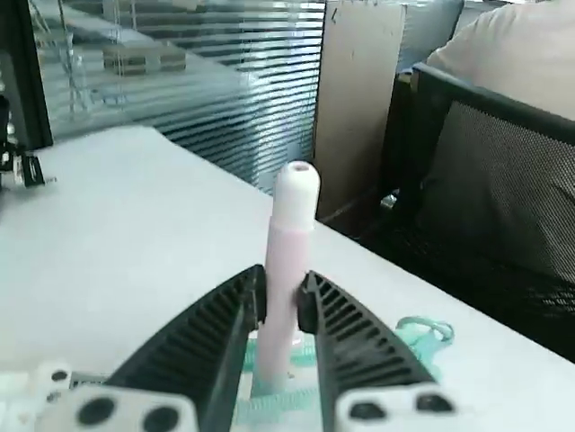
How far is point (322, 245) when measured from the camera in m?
0.530

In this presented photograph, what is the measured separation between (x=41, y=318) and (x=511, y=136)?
657 millimetres

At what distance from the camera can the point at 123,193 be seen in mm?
564

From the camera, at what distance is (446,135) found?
2.379ft

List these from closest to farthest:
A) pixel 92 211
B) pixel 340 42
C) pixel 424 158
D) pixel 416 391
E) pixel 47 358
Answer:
pixel 416 391, pixel 47 358, pixel 92 211, pixel 424 158, pixel 340 42

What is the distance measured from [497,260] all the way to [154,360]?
733mm

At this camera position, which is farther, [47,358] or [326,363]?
[47,358]

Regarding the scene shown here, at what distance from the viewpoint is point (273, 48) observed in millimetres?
993

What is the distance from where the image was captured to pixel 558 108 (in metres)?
0.629

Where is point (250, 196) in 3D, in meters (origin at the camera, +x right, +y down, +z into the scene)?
(-0.071, -0.029, 0.606)

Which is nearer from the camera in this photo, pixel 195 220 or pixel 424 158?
pixel 195 220

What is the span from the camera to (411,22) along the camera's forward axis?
1.375 m

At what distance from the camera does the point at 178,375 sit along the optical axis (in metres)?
0.088

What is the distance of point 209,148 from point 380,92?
0.627 metres

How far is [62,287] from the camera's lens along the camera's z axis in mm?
414

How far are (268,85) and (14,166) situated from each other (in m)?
0.678

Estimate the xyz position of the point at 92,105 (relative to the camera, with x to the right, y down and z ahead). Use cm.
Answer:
(-36.1, -19.4, 71.3)

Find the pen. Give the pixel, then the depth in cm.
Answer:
[291,225], 13.1 cm
